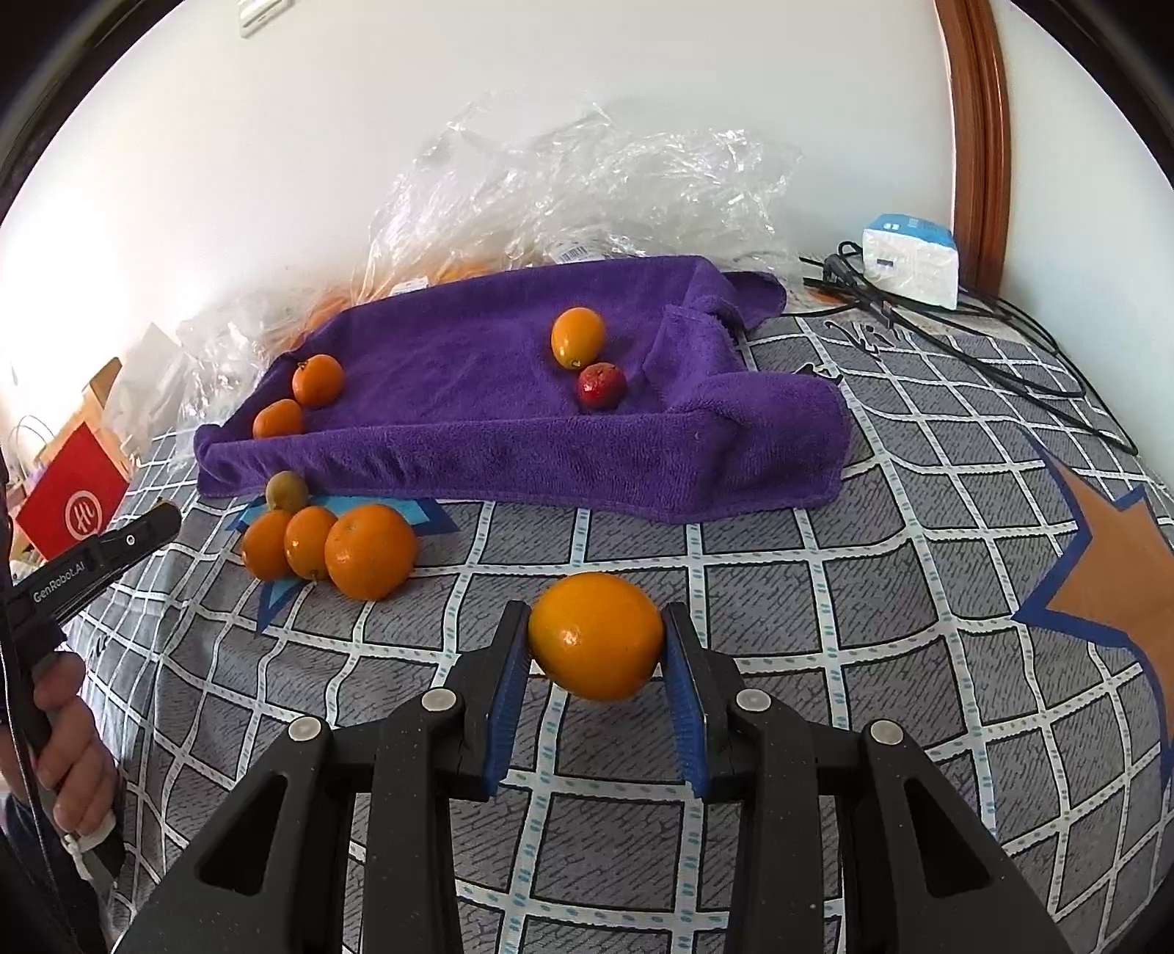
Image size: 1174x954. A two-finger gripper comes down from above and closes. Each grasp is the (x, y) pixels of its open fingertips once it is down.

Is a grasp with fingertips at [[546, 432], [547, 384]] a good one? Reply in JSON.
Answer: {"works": false, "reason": "misses"}

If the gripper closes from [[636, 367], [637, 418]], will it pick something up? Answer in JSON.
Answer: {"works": false, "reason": "slips"}

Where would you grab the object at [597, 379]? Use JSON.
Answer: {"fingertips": [[565, 398], [639, 390]]}

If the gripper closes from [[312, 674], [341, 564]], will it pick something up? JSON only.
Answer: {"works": false, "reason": "finger_hits_object"}

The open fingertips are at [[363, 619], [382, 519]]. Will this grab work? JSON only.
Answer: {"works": true}

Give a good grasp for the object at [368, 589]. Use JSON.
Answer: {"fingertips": [[324, 611], [433, 517]]}

